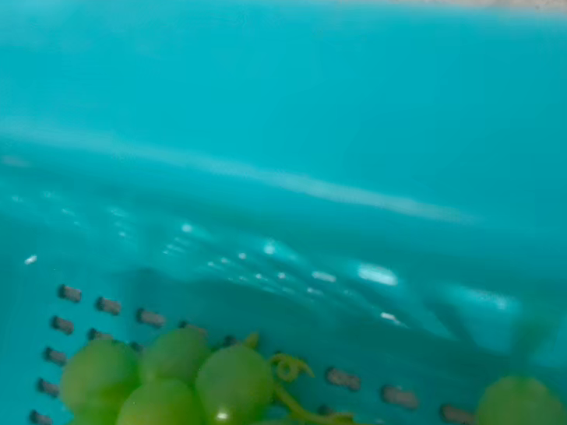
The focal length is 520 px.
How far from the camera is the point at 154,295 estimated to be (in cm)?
14.1

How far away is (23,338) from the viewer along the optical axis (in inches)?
6.29

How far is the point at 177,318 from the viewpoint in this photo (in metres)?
0.137

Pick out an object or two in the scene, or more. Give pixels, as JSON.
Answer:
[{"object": "teal perforated plastic basket", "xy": [392, 109]}]

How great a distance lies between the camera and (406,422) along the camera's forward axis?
111 millimetres

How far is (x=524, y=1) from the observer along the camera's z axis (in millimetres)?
106

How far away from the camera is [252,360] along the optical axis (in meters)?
0.117
